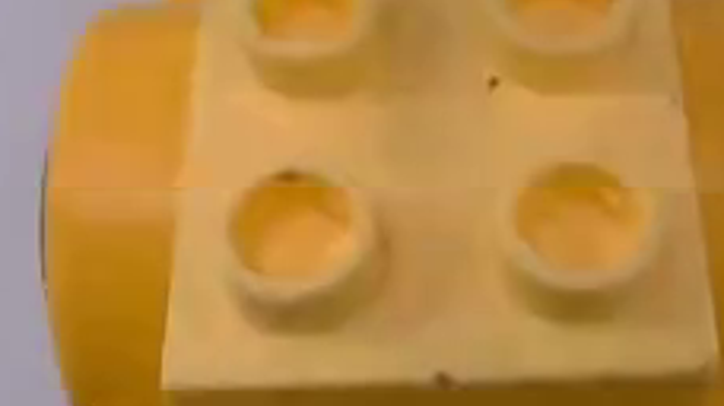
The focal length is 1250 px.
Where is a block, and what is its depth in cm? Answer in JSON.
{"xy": [442, 258], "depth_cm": 7.5}
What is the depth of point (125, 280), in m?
0.09
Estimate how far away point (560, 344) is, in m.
0.07
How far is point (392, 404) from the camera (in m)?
0.07
